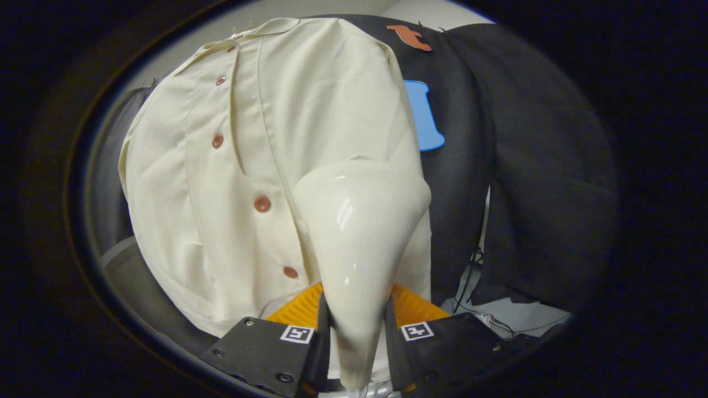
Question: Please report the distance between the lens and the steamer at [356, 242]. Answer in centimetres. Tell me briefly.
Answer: Approximately 10.3 cm.

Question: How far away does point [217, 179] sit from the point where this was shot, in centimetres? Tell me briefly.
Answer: Estimated at 13.6 cm.

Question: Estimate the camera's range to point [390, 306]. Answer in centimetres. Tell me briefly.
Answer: Roughly 9.5 cm.

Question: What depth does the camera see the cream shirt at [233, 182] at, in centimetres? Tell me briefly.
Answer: Roughly 14.1 cm from the viewpoint.

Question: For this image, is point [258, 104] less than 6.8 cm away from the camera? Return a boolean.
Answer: False

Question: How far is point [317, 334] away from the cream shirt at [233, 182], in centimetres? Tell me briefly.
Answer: About 15.8 cm.

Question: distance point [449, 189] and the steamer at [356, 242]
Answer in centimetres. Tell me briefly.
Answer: 46.8 cm

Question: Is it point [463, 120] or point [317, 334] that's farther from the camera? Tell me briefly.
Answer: Point [463, 120], I'd say.

